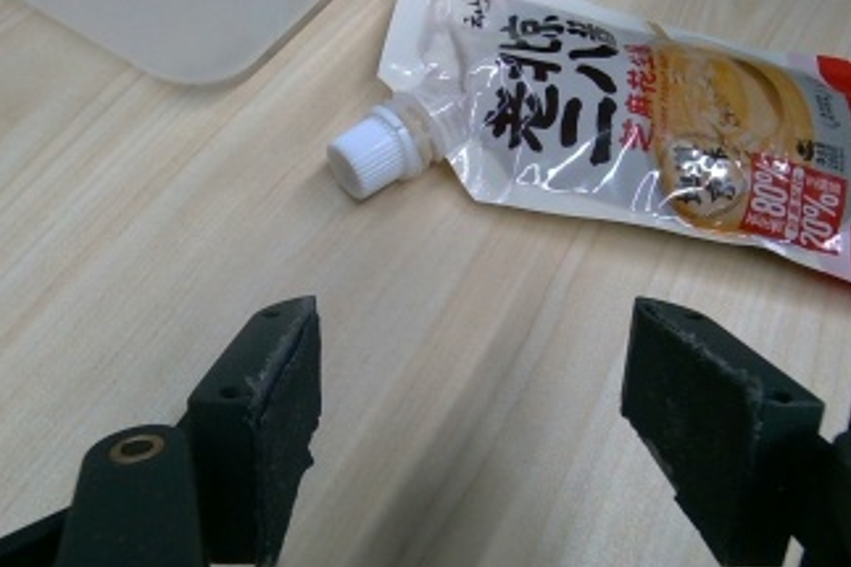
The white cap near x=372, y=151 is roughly 2.3 centimeters across.
